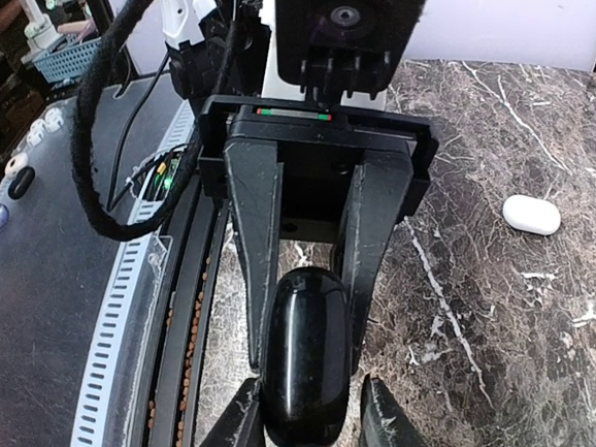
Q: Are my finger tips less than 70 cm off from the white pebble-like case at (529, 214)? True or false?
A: true
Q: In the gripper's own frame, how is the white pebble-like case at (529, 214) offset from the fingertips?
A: 22.2 cm to the right / 4.9 cm down / 22.4 cm forward
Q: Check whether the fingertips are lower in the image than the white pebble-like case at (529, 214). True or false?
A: true
